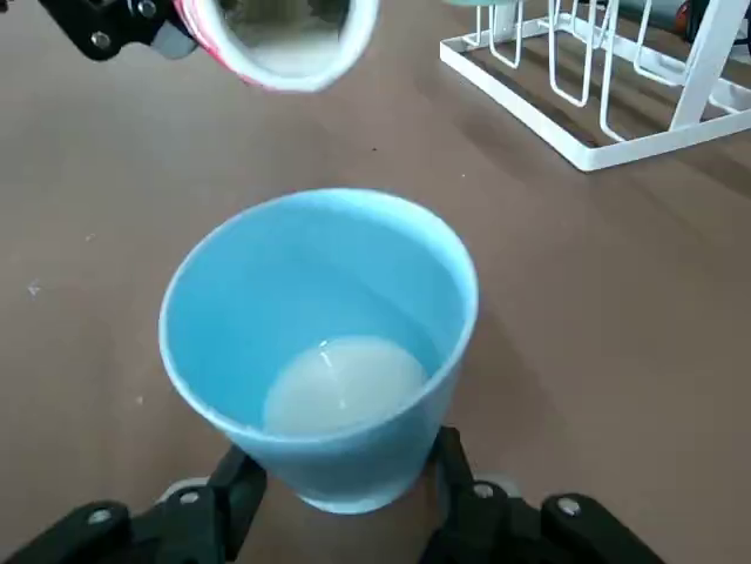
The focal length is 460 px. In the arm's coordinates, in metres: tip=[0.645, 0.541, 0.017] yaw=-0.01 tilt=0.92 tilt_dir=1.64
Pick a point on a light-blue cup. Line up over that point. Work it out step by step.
Light-blue cup: at (306, 269)
Where the gripper would land: (352, 443)
Offset right in the image ~ -0.008 m
Offset up in the image ~ 0.033 m
Image right, in the arm's axes = (cos(yaw), sin(yaw)) = (cos(-0.01), sin(-0.01)) = (1.000, -0.010)
Image up, in the arm's axes = (-sin(yaw), cos(yaw)) = (0.010, 1.000)
Move = offset right * image right + offset up * image up = -0.008 * (1.000, -0.010) + 0.033 * (0.010, 1.000) = (-0.008, 0.033) m
Goal = tip + move = (0.645, 0.541) + (-0.008, 0.033) = (0.637, 0.574) m
Distance to move = sqrt((-0.008)**2 + 0.033**2) = 0.034 m
Lined up before the move (within 0.02 m)? 0.034 >= 0.02, so no
